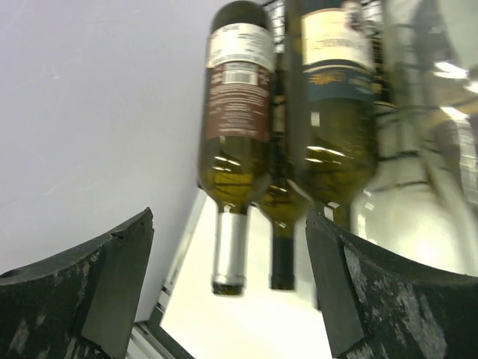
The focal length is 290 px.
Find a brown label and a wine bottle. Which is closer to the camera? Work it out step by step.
Brown label: pixel (240, 93), depth ≈ 26.8 cm
Wine bottle: pixel (281, 205), depth ≈ 33.5 cm
Compare the depths: 26.8 < 33.5
Closer: brown label
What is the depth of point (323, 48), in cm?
22.2
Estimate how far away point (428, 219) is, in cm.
30.5
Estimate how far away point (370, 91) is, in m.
0.217
